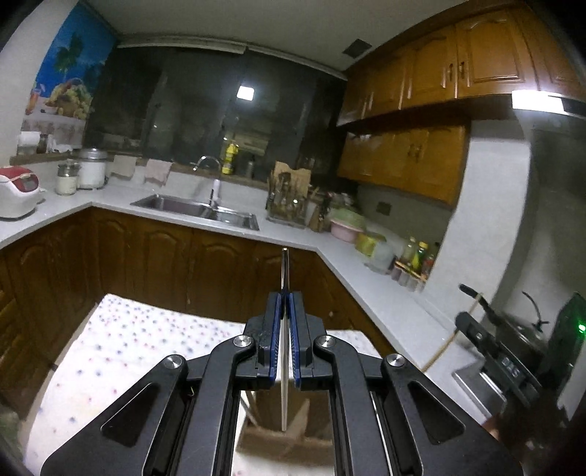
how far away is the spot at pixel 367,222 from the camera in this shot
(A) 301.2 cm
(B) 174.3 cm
B
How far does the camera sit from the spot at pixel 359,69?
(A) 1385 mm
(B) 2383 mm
A
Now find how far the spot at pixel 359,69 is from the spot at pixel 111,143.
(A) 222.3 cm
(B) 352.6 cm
A
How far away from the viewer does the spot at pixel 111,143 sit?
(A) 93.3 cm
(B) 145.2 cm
B
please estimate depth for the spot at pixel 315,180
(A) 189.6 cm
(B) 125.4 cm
A
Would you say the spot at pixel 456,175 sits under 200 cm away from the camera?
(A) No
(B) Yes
B
